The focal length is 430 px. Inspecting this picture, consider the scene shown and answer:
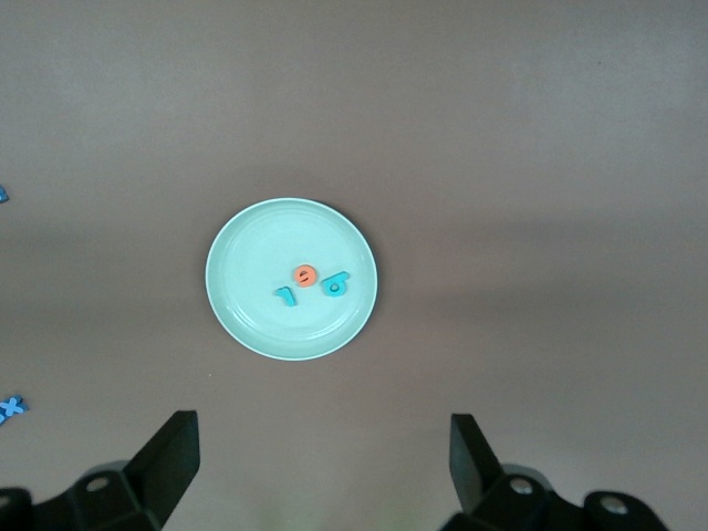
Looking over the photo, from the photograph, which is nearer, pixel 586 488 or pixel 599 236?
pixel 599 236

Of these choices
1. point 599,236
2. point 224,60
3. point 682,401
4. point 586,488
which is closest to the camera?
point 224,60

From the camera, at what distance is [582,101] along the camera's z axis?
0.471 meters

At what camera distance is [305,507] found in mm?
625

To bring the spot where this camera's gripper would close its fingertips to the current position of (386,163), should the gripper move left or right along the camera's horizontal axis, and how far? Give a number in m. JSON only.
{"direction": "right", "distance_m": 0.045}

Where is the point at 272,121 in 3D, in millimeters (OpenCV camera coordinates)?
(-93, -161, 471)

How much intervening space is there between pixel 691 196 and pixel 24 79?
76.4 centimetres

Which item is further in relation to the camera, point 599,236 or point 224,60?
point 599,236

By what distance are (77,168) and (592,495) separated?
56.0 cm

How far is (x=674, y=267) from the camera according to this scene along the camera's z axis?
0.526 m

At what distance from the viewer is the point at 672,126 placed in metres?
0.480

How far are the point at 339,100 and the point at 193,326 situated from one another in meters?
0.328

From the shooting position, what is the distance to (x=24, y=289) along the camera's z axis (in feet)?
1.713

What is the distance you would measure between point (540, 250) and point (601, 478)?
367 millimetres

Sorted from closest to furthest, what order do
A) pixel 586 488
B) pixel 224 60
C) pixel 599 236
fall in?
pixel 224 60 → pixel 599 236 → pixel 586 488

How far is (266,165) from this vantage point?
0.485 m

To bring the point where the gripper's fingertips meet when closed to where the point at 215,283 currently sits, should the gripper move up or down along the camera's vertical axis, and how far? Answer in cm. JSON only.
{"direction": "up", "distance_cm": 4.0}

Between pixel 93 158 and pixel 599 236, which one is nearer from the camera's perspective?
pixel 93 158

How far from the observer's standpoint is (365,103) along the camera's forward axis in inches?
18.43

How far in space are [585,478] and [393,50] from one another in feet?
2.082

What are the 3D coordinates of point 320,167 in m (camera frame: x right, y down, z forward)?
(-0.041, -0.113, 0.487)

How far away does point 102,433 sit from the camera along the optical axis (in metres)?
0.584

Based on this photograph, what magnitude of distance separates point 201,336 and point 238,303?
0.239 ft

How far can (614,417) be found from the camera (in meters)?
0.587

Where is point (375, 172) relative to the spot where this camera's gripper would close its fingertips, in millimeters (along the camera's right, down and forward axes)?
(32, -168, 325)

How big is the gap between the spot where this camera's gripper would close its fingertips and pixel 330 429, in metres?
0.454

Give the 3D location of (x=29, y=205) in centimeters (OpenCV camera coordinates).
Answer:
(-38.1, -7.2, 49.4)
